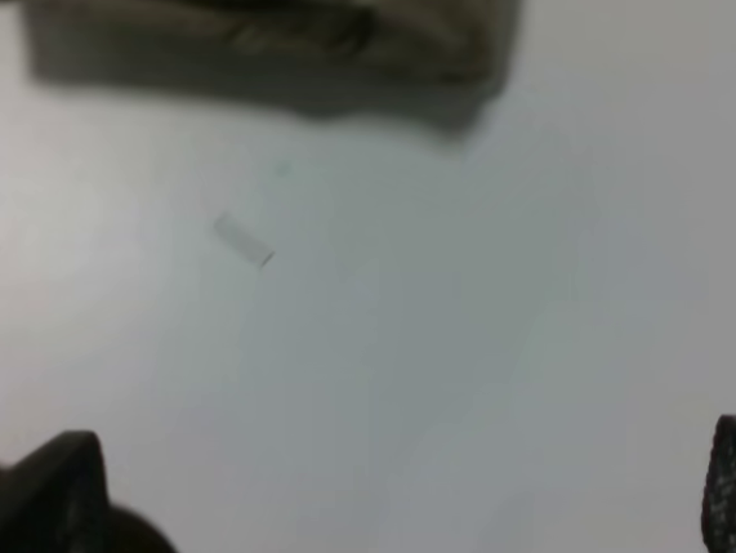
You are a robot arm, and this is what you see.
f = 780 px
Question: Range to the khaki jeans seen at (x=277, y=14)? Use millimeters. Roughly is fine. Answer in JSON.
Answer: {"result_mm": 330}

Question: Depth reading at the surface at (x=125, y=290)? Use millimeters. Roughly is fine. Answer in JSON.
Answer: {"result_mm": 350}

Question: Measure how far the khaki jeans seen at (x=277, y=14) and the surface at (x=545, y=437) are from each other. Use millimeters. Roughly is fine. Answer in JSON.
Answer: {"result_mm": 208}

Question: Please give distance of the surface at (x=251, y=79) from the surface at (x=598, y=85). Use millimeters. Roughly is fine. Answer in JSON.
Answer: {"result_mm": 164}

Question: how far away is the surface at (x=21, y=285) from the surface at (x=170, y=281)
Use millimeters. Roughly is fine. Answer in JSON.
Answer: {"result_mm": 66}

